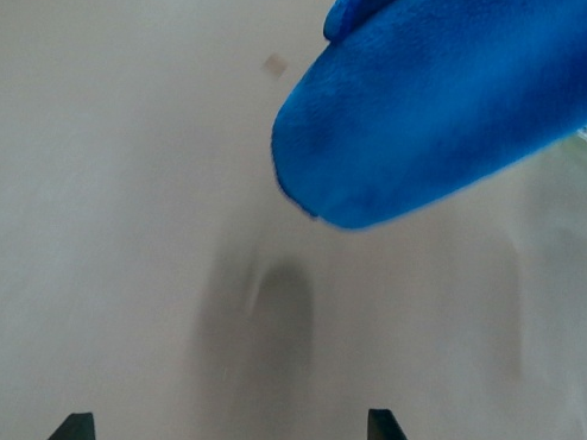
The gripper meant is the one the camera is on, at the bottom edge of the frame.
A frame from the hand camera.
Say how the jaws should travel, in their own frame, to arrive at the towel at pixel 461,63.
right 0.109 m; up 0.147 m; forward 0.077 m
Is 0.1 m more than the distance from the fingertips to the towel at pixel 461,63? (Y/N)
N
